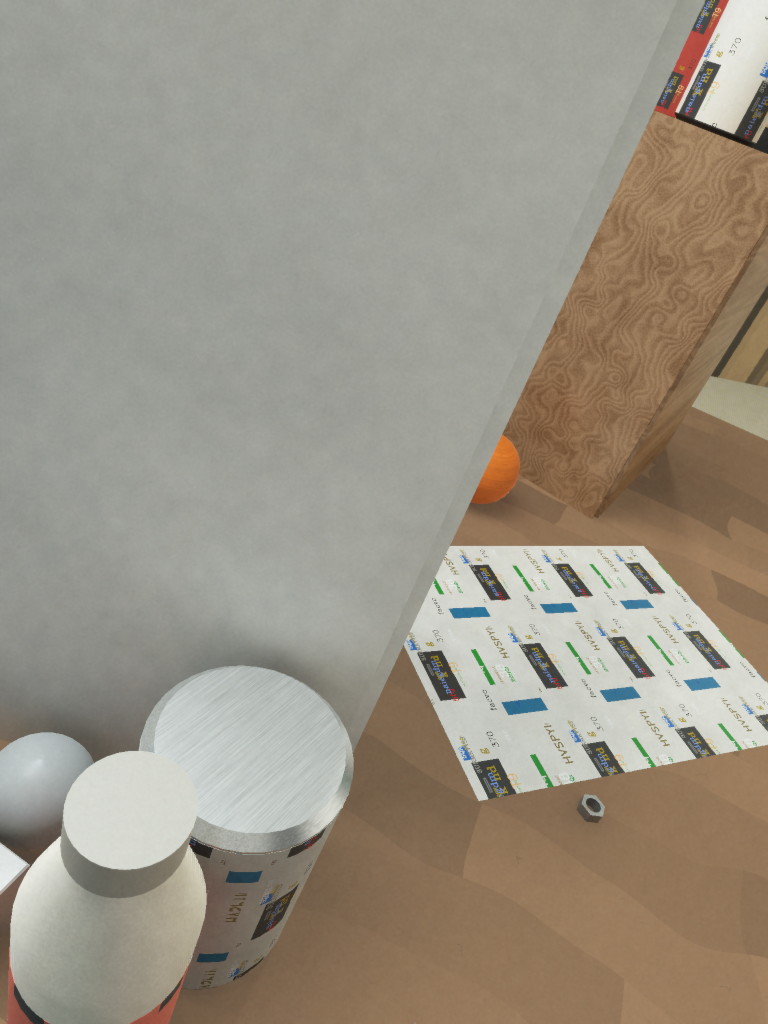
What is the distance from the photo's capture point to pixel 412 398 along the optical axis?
0.220 m

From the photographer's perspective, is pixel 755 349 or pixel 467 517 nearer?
pixel 467 517

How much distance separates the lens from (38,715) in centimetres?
32.2

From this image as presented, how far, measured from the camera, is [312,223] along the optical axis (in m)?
0.195

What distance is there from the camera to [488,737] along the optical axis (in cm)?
42.7

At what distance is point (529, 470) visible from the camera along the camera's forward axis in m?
0.702

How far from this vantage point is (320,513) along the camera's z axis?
0.811 feet

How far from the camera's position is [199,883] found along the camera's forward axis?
0.197 meters

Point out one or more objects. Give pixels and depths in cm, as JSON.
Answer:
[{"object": "can", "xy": [252, 802], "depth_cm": 22.9}]

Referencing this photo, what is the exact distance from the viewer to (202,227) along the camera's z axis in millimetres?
198

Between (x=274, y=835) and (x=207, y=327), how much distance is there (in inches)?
6.19

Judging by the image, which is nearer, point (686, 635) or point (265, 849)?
point (265, 849)

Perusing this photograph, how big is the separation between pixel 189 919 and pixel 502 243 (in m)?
0.198

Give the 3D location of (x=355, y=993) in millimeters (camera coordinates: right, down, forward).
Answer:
(-12, 199, 296)

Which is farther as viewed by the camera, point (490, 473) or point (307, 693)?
point (490, 473)

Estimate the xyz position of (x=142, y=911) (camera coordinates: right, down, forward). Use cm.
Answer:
(-5.8, 9.6, 17.2)

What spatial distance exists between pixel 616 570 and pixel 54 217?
53.1 cm

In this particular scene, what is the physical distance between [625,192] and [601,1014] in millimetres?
551
